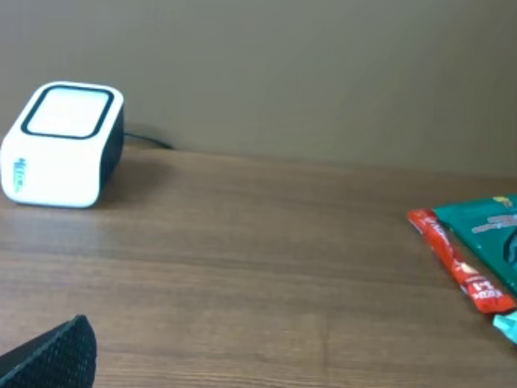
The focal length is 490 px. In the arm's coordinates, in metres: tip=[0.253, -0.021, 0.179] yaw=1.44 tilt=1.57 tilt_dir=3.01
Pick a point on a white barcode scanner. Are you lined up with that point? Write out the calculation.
White barcode scanner: pixel (62, 143)
Going straight down, the gripper lands: below the picture
Offset right in the picture ≈ -0.237 m
Offset up in the picture ≈ 0.347 m
Picture right, in the arm's axes = (cos(yaw), sin(yaw)) = (cos(1.44), sin(1.44)) = (0.130, 0.991)
Picture up, in the arm's axes = (-sin(yaw), cos(yaw)) = (-0.991, 0.130)
Move = offset right * picture right + offset up * picture up = -0.237 * (0.130, 0.991) + 0.347 * (-0.991, 0.130) = (-0.375, -0.190) m
Target = tip + move = (0.253, -0.021) + (-0.375, -0.190) = (-0.122, -0.211) m
Length of the move = sqrt((-0.375)^2 + (-0.190)^2) = 0.420 m
Lined up (within 0.02 m)? 0.420 >= 0.02, so no
